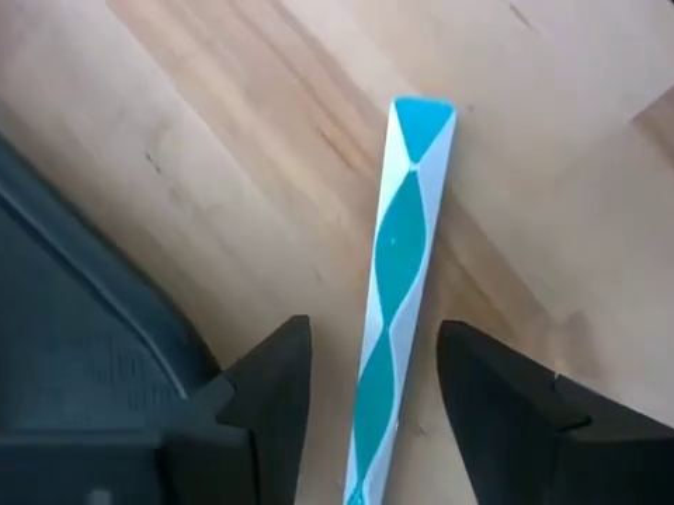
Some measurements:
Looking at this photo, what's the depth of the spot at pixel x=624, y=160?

93 mm

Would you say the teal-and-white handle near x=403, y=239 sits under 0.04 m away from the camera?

no

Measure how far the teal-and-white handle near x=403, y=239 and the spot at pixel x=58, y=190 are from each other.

83 mm

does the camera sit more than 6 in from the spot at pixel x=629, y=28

no

